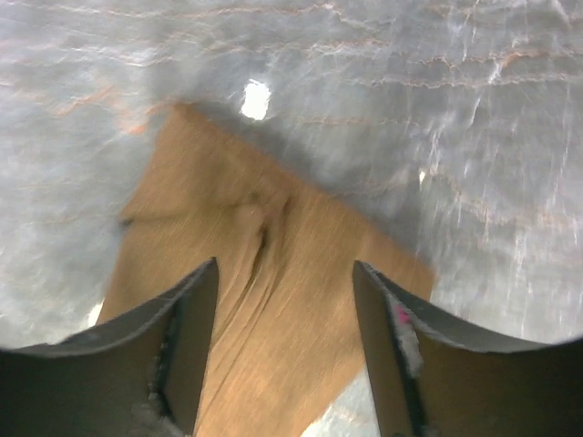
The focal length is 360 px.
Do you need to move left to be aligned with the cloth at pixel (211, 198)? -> yes
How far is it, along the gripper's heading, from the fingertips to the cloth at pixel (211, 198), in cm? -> 5.1 centimeters
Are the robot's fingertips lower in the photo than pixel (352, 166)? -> yes
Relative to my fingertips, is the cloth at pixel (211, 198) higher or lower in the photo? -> higher
